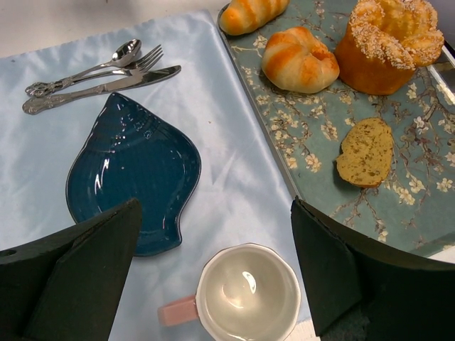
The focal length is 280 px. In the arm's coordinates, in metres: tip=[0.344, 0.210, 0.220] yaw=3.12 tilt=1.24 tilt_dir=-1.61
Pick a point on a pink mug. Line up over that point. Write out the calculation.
Pink mug: pixel (249, 291)
Going straight down, the gripper lands at: (214, 246)
Error right in the image: about 0.041 m
Error up in the image: about -0.050 m
Image right, in the arm's axes = (cos(yaw), sin(yaw)) = (cos(3.12), sin(3.12)) = (-1.000, 0.022)
Image up, in the arm's axes = (-sin(yaw), cos(yaw)) = (-0.022, -1.000)
Move = error right * image right + error up * image up = 0.041 * (-1.000, 0.022) + (-0.050) * (-0.022, -1.000) = (-0.040, 0.051) m
Goal = tip + move = (0.344, 0.210) + (-0.040, 0.051) = (0.304, 0.261) m
Length of the move = sqrt((-0.040)^2 + 0.051^2) = 0.065 m
Already lined up (within 0.02 m)? 0.065 >= 0.02, so no
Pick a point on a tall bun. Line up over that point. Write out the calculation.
Tall bun: pixel (387, 46)
Going straight down, the gripper lands at: (214, 246)
Error right in the image: about 0.208 m
Error up in the image: about 0.231 m
Image right, in the arm's axes = (cos(yaw), sin(yaw)) = (cos(3.12), sin(3.12)) = (-1.000, 0.022)
Image up, in the arm's axes = (-sin(yaw), cos(yaw)) = (-0.022, -1.000)
Move = error right * image right + error up * image up = 0.208 * (-1.000, 0.022) + 0.231 * (-0.022, -1.000) = (-0.213, -0.226) m
Goal = tip + move = (0.344, 0.210) + (-0.213, -0.226) = (0.131, -0.016) m
Length of the move = sqrt((-0.213)^2 + (-0.226)^2) = 0.311 m
Already lined up (within 0.02 m)? 0.311 >= 0.02, so no
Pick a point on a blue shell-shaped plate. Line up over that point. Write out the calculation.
Blue shell-shaped plate: pixel (131, 171)
Going straight down, the gripper lands at: (214, 246)
Error right in the image: about -0.105 m
Error up in the image: about 0.089 m
Image right, in the arm's axes = (cos(yaw), sin(yaw)) = (cos(3.12), sin(3.12)) = (-1.000, 0.022)
Image up, in the arm's axes = (-sin(yaw), cos(yaw)) = (-0.022, -1.000)
Move = error right * image right + error up * image up = -0.105 * (-1.000, 0.022) + 0.089 * (-0.022, -1.000) = (0.103, -0.091) m
Goal = tip + move = (0.344, 0.210) + (0.103, -0.091) = (0.447, 0.119) m
Length of the move = sqrt(0.103^2 + (-0.091)^2) = 0.137 m
Already lined up (within 0.02 m)? 0.137 >= 0.02, so no
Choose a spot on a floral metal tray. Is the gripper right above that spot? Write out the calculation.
Floral metal tray: pixel (313, 136)
Going straight down, the gripper lands at: (214, 246)
Error right in the image: about 0.134 m
Error up in the image: about 0.149 m
Image right, in the arm's axes = (cos(yaw), sin(yaw)) = (cos(3.12), sin(3.12)) = (-1.000, 0.022)
Image up, in the arm's axes = (-sin(yaw), cos(yaw)) = (-0.022, -1.000)
Move = error right * image right + error up * image up = 0.134 * (-1.000, 0.022) + 0.149 * (-0.022, -1.000) = (-0.137, -0.146) m
Goal = tip + move = (0.344, 0.210) + (-0.137, -0.146) = (0.207, 0.064) m
Length of the move = sqrt((-0.137)^2 + (-0.146)^2) = 0.200 m
Lined up (within 0.02 m)? 0.200 >= 0.02, so no
